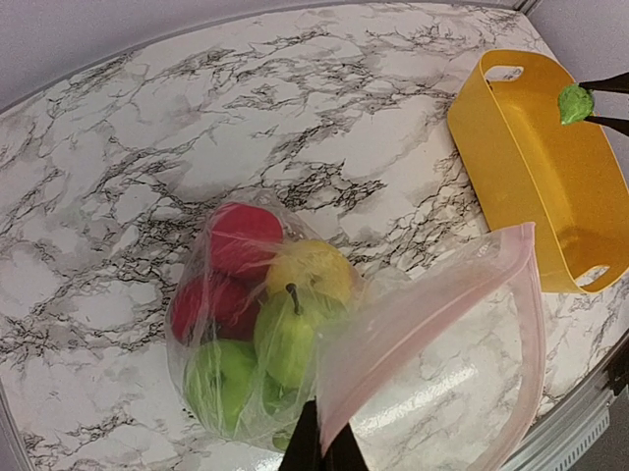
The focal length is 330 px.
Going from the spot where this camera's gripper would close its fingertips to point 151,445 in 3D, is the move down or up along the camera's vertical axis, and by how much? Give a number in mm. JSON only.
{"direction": "down", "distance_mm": 168}

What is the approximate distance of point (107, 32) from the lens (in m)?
0.343

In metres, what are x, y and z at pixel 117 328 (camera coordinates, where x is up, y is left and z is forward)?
(-0.092, 0.218, 0.303)

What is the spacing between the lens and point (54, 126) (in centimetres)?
33.4

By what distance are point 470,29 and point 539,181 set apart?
1.023ft

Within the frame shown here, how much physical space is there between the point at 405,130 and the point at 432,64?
15.1 cm

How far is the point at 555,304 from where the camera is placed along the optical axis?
39.2cm

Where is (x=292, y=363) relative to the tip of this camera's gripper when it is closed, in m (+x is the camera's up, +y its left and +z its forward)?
(-0.022, 0.018, 0.102)

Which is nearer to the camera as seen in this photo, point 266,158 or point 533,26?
point 266,158

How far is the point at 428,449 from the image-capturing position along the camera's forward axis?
324mm

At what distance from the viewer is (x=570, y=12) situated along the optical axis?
0.465 m

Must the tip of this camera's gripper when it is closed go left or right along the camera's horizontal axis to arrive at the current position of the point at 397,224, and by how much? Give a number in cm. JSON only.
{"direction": "right", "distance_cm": 8.8}

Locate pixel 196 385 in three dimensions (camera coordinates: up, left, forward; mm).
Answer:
(-102, 89, 211)

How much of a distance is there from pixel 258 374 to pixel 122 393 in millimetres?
205

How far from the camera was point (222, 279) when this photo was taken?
0.850 feet

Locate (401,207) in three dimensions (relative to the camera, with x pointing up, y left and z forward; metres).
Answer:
(0.041, -0.095, 0.381)

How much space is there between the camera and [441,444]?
328 mm

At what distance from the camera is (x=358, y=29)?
17.19 inches

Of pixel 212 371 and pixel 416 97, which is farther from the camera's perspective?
pixel 416 97

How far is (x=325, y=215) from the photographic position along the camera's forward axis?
1.196 feet

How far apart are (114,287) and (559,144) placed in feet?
2.083

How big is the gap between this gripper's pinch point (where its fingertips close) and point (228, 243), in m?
0.201

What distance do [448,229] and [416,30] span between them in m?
0.342

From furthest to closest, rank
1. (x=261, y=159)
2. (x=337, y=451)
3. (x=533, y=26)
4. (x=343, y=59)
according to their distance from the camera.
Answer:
(x=533, y=26)
(x=343, y=59)
(x=261, y=159)
(x=337, y=451)

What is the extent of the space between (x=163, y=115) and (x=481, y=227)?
426mm

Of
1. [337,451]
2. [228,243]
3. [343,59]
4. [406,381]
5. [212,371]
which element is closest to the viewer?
[337,451]

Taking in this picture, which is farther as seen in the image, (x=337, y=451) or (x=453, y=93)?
(x=453, y=93)
